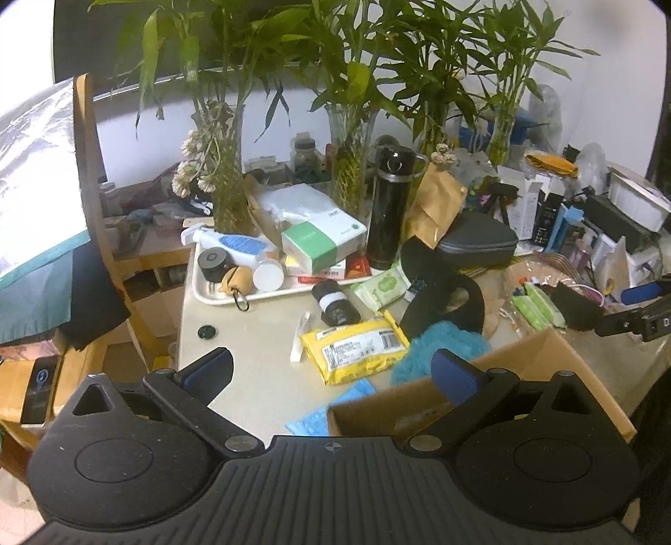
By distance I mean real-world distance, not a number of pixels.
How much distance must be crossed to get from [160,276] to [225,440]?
92.6 cm

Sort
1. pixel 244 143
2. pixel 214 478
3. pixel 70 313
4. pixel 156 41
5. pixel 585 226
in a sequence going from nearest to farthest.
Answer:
pixel 214 478 < pixel 156 41 < pixel 70 313 < pixel 585 226 < pixel 244 143

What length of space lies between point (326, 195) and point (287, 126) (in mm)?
515

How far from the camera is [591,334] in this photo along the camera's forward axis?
47.2 centimetres

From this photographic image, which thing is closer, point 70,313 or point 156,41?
point 156,41

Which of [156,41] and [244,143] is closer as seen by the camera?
[156,41]

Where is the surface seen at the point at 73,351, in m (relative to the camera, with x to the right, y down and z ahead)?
(-0.488, 0.137, 0.421)

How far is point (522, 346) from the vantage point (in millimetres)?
270

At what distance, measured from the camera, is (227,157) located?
1.801 feet

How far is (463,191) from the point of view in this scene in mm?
516

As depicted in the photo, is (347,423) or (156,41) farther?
(156,41)

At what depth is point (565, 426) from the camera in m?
0.053

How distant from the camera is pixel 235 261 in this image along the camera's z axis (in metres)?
0.578

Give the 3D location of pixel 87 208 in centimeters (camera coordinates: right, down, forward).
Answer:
(-44.2, -12.8, 42.0)

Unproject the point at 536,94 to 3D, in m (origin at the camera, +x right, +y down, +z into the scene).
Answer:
(0.619, -0.560, 0.667)

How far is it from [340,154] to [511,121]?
0.514m

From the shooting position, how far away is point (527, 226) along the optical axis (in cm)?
69.1

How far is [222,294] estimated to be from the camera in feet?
1.742

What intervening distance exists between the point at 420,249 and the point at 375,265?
10.0 centimetres

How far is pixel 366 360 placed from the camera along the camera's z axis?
41.0cm

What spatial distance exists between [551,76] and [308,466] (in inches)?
67.22

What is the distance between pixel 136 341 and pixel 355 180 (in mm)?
681

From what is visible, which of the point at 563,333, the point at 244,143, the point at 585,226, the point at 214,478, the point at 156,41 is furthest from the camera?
the point at 244,143
